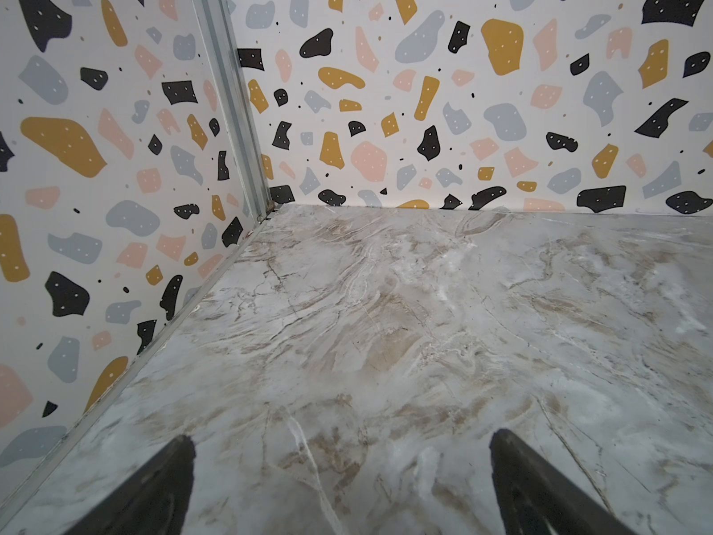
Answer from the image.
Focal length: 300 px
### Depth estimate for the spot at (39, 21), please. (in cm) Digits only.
24.0

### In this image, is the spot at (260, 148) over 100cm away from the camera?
no

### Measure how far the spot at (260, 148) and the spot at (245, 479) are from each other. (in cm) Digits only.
45.9

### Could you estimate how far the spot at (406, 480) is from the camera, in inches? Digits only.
7.2

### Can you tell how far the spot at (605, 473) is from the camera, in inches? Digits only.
7.1

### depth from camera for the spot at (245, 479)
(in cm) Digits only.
18.5

